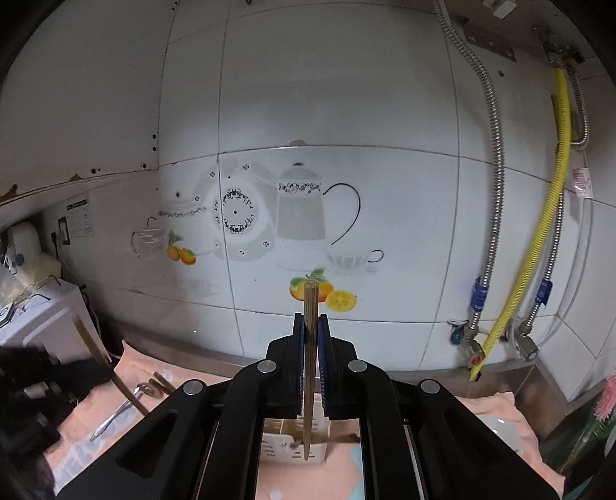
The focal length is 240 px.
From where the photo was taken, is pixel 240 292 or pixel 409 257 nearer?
pixel 409 257

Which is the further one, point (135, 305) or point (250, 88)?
point (135, 305)

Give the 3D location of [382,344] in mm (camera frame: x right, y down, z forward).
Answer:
(123, 135, 358)

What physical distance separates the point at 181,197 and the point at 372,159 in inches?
11.32

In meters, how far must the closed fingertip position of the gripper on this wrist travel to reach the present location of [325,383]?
0.055

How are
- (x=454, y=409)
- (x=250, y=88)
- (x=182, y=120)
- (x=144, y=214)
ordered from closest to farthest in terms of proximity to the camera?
(x=454, y=409), (x=250, y=88), (x=182, y=120), (x=144, y=214)

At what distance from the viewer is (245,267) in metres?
0.350

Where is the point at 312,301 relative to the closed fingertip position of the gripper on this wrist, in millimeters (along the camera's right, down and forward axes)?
(1, -18, -20)

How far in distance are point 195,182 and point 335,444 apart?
50.5cm

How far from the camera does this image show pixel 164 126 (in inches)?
11.36

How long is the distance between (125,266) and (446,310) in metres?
0.624

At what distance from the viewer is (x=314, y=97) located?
24.9 centimetres

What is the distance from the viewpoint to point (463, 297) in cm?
30.5

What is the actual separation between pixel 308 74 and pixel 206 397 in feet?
1.112

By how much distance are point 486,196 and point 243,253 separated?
363 millimetres

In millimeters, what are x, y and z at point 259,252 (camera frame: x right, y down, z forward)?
(-69, -13, 338)

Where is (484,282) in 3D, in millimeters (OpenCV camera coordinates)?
(240, 28, 254)

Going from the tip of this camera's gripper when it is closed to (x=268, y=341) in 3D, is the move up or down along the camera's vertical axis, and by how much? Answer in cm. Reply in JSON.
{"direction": "down", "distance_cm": 10.3}

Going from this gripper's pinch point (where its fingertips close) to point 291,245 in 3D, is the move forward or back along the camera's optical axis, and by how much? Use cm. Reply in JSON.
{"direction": "forward", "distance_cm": 19.6}

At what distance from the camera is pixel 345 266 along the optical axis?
0.322m

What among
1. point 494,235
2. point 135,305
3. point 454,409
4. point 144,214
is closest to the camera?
point 454,409

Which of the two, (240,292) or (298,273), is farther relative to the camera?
(240,292)

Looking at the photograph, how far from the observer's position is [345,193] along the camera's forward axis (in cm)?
28.8

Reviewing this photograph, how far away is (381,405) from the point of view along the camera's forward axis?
6.1 centimetres

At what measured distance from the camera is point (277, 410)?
0.065 metres

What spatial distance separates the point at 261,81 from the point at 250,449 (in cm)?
36.0

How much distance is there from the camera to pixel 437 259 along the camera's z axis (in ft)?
0.966
